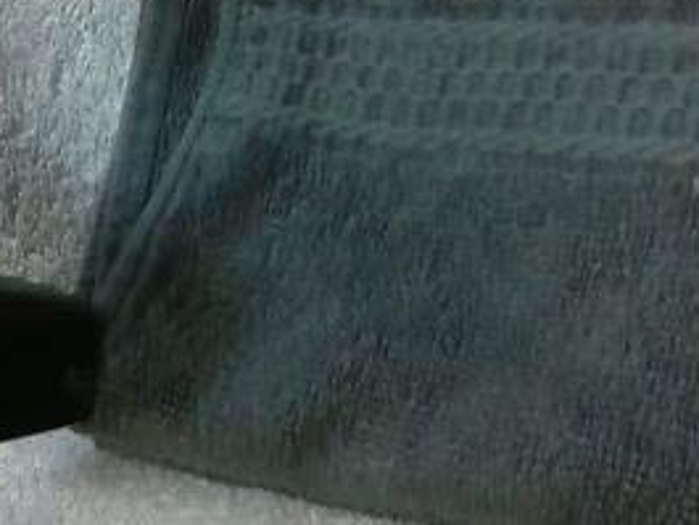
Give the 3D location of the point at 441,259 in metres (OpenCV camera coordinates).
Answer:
(0.018, 0.000, 0.327)

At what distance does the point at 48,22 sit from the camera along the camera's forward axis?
37.2 cm

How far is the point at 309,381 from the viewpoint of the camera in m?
0.33

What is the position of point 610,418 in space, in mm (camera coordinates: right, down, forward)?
(49, 30, 309)

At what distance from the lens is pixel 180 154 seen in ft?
1.15

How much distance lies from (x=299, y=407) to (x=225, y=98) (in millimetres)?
69

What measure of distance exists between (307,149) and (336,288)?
0.03 meters

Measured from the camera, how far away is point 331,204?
1.100 feet

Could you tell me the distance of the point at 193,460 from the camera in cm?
34.4

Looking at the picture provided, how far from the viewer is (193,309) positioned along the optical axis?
0.34m

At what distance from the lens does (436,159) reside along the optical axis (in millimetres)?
331

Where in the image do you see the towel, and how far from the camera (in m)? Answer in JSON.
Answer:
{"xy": [523, 164], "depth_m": 0.325}

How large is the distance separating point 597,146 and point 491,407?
55 millimetres

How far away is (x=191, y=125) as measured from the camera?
350 mm

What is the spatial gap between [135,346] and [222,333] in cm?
2.1
